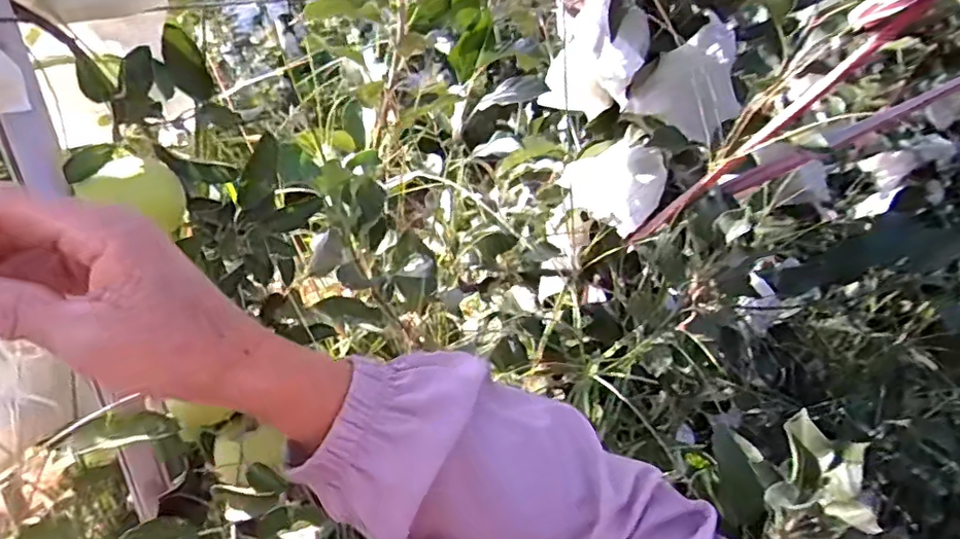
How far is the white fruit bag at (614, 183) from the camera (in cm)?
76.5
